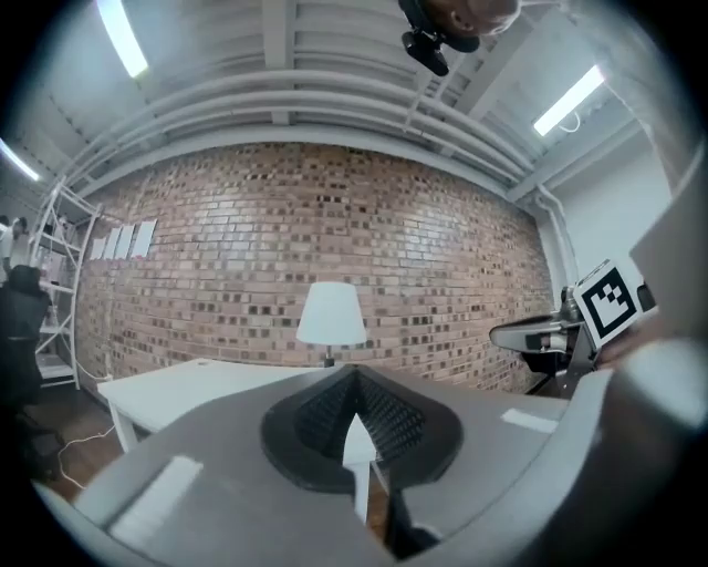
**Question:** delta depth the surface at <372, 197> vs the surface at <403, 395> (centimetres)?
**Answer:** approximately 104.1 centimeters

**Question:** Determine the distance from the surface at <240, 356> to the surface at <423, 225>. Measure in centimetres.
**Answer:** approximately 144.6 centimeters

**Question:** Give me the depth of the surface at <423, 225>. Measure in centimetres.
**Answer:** approximately 114.9 centimeters

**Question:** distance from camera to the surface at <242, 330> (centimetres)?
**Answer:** approximately 78.4 centimeters

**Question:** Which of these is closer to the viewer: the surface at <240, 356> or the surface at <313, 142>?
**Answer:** the surface at <240, 356>

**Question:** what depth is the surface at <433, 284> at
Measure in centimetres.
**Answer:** approximately 106.5 centimeters

